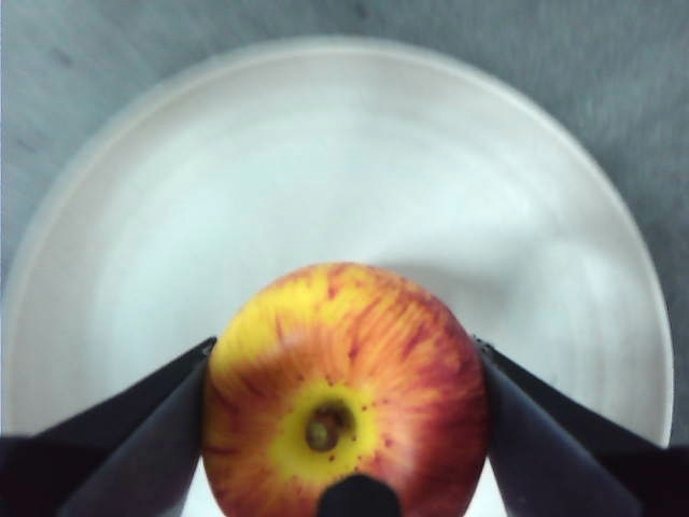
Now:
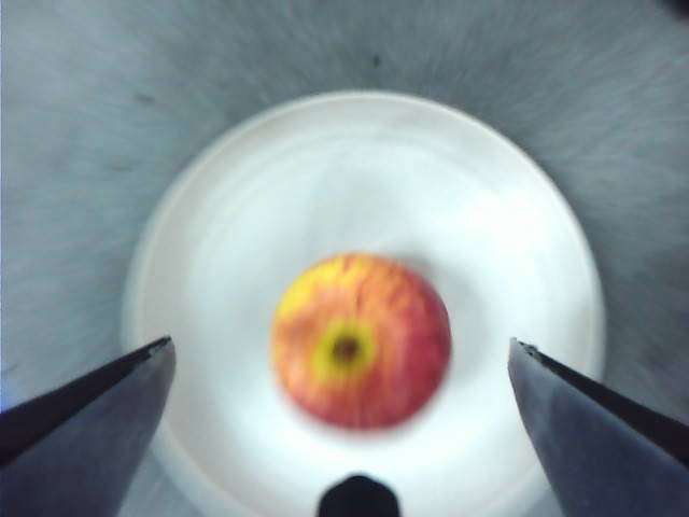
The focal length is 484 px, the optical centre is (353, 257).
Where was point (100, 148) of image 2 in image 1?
[4, 119]
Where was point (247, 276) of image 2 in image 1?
[178, 290]
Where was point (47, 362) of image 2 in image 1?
out of view
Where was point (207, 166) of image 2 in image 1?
[129, 141]
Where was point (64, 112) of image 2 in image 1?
out of view
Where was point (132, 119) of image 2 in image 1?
[46, 82]
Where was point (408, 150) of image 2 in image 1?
[400, 125]
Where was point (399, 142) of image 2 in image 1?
[388, 115]
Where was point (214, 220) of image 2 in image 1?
[137, 214]
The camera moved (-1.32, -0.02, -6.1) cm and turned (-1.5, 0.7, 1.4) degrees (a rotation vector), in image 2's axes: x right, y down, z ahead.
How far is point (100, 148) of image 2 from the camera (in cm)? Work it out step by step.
In image 1: (4, 119)
Lens distortion: small
Without the rotation = (4, 119) rotated by (1.5, -0.7, -1.4) degrees = (-11, 113)
Shift in x = -11 - 100 = -111 px
Pixels from centre = -11 - 353 = -364 px
Depth = (focal length * move right - pixels from centre * move ahead) / shift = (484 * (-1.32) - (-364) * (-6.1)) / (-111) = (-638.88 - 2220.4) / (-111) = -2859.28 / (-111) = 25.8 cm
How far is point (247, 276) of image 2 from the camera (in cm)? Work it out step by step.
In image 1: (178, 290)
Lens distortion: small
Without the rotation = (178, 290) rotated by (1.5, -0.7, -1.4) degrees = (172, 282)
Shift in x = 172 - 247 = -75 px
Pixels from centre = 172 - 353 = -181 px
Depth = (focal length * move right - pixels from centre * move ahead) / shift = (484 * (-1.32) - (-181) * (-6.1)) / (-75) = (-638.88 - 1104.1) / (-75) = -1742.98 / (-75) = 23.2 cm
